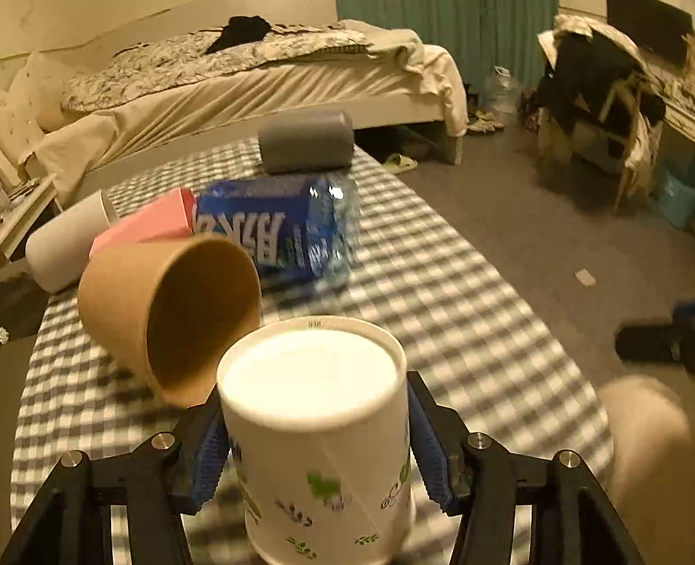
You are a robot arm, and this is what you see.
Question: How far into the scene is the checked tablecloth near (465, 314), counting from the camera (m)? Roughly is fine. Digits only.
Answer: 0.20

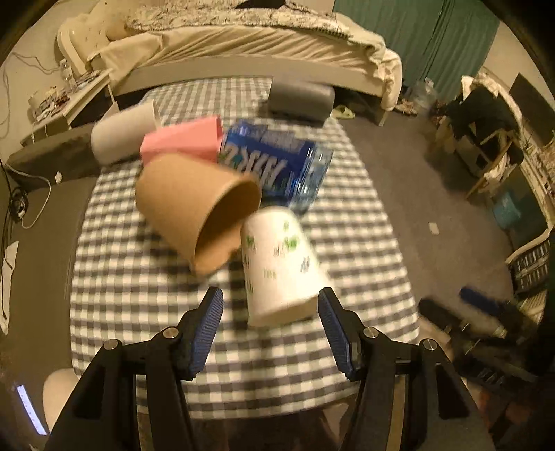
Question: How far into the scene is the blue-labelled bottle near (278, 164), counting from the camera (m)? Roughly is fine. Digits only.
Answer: 0.19

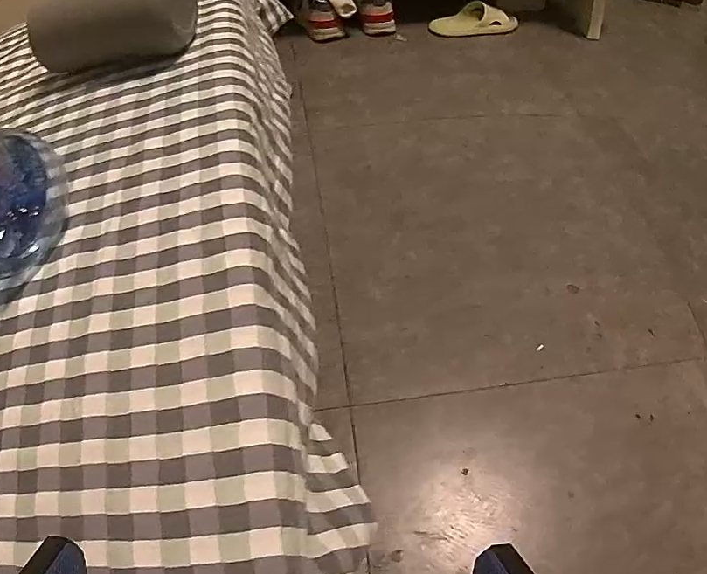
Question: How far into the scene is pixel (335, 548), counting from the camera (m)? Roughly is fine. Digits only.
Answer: 0.17

